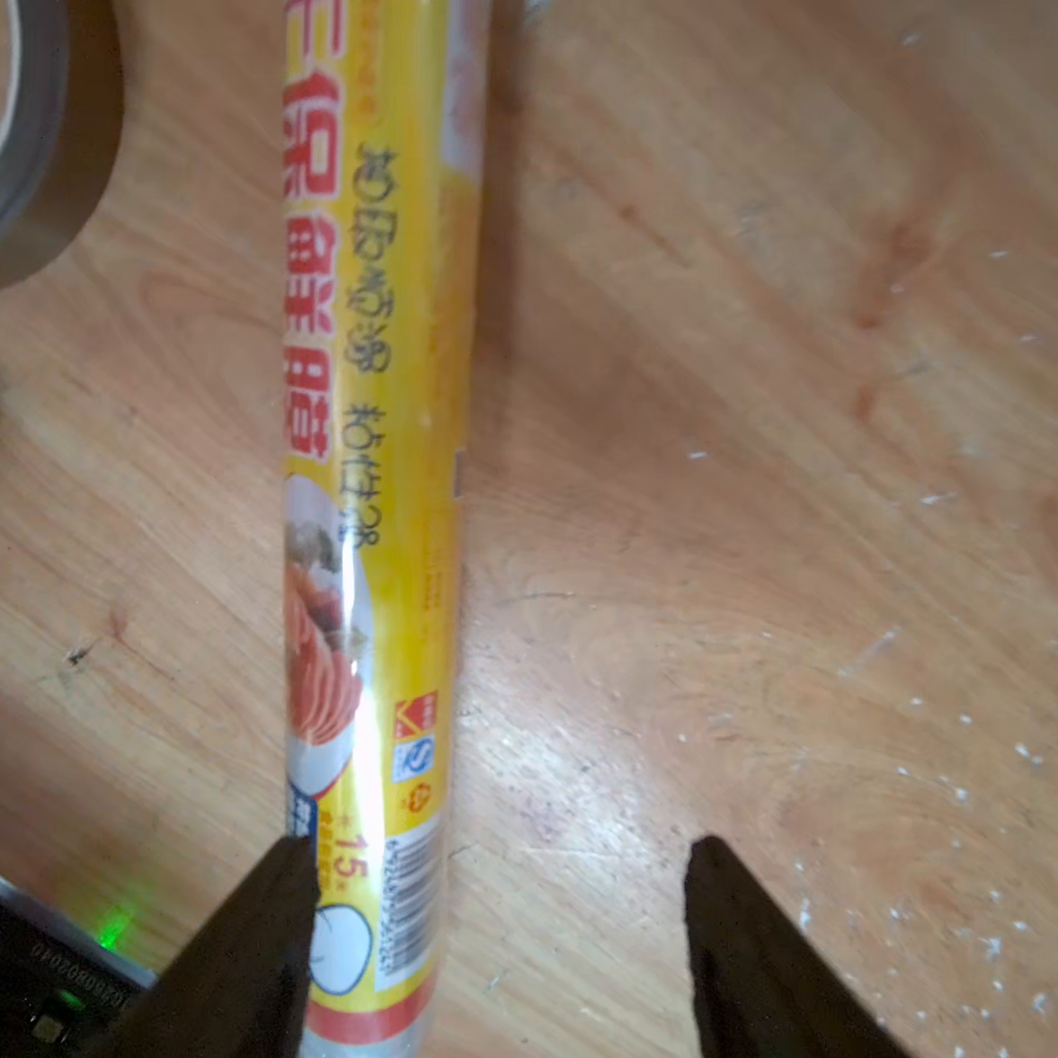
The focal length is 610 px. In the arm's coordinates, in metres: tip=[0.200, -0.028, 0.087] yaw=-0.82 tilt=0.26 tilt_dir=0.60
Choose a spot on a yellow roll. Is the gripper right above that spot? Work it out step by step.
Yellow roll: at (377, 466)
Spot straight below the gripper: (480, 654)
Gap right in the picture ≈ -0.021 m
Gap up in the picture ≈ 0.054 m
Picture right, in the arm's axes = (cos(yaw), sin(yaw)) = (cos(-0.82), sin(-0.82)) = (0.682, -0.731)
Picture up, in the arm's axes = (-sin(yaw), cos(yaw)) = (0.731, 0.682)
Move = gap right × picture right + gap up × picture up = -0.021 × (0.682, -0.731) + 0.054 × (0.731, 0.682) = (0.025, 0.052) m
New position = tip + move = (0.200, -0.028) + (0.025, 0.052) = (0.225, 0.024) m
Length of the move = √(0.025² + 0.052²) = 0.058 m
Lined up (within 0.02 m)? 0.058 ≥ 0.02, so no
